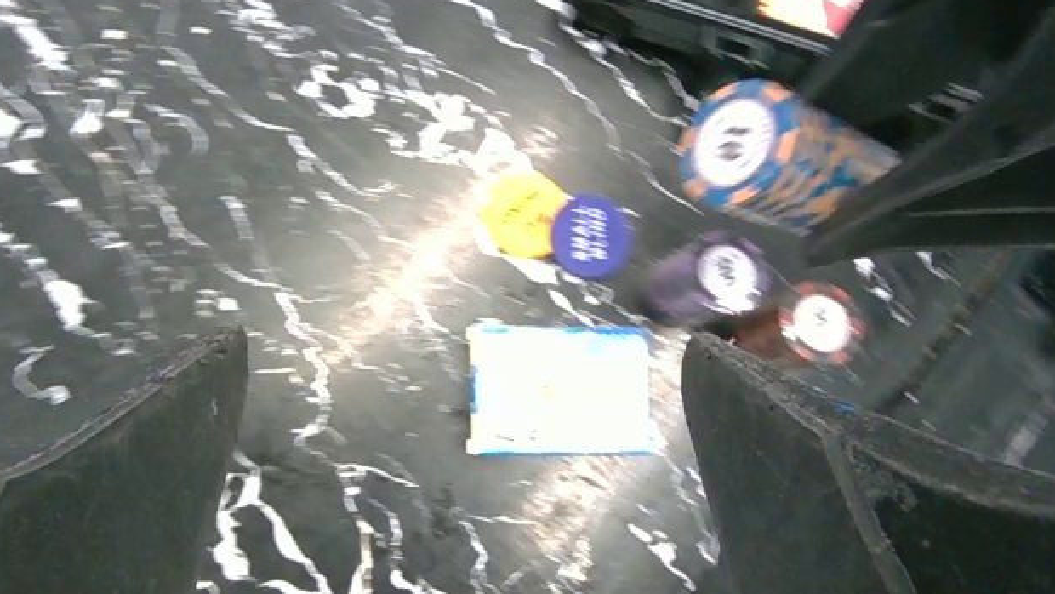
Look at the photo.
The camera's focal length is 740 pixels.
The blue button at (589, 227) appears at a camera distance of 0.415m.
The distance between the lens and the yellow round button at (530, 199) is 0.419m.
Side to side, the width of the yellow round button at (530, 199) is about 0.037m.
